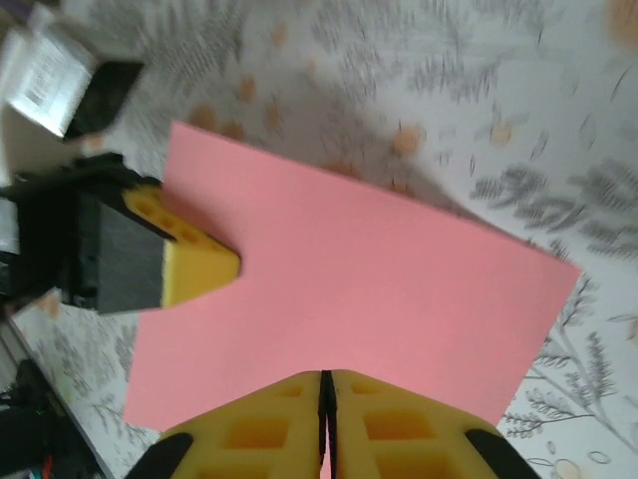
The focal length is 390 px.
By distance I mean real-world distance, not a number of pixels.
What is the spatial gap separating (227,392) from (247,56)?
235 mm

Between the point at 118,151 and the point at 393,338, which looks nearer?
the point at 393,338

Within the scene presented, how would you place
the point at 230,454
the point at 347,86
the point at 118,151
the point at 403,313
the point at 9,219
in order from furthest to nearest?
1. the point at 118,151
2. the point at 347,86
3. the point at 403,313
4. the point at 9,219
5. the point at 230,454

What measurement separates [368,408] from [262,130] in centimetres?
23.7

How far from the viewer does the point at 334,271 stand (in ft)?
0.64

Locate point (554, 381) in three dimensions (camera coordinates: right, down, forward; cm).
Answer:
(9.9, 6.1, 16.4)

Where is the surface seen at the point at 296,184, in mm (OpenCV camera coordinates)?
(-12, -26, 187)

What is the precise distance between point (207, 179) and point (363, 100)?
4.07 inches

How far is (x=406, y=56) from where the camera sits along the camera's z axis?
216 mm

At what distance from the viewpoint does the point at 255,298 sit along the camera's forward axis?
20.4 centimetres

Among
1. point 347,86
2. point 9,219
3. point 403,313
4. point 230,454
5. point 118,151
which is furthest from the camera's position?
point 118,151

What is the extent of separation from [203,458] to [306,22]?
0.885ft

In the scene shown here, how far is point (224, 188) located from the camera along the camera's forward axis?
192 millimetres

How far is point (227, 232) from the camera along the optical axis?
7.77 inches

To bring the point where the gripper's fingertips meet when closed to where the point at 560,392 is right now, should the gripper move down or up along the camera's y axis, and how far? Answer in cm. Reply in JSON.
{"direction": "down", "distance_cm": 2.9}

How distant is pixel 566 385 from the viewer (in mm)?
162

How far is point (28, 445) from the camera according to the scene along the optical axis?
387 mm

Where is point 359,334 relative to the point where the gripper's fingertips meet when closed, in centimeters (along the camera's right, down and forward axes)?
(1.8, 1.3, 10.5)

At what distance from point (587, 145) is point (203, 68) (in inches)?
11.07

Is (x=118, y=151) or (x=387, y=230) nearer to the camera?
(x=387, y=230)

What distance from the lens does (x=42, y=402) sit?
1.417 feet

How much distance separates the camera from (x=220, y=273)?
0.639 feet

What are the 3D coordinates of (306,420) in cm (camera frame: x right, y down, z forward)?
(-0.3, 3.1, 6.6)

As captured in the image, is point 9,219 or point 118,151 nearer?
point 9,219

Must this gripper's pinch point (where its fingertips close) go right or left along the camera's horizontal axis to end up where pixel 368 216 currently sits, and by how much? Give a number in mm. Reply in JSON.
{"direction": "right", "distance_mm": 21}

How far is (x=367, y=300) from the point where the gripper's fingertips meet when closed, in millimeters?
103

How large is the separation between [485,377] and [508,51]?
0.15 metres
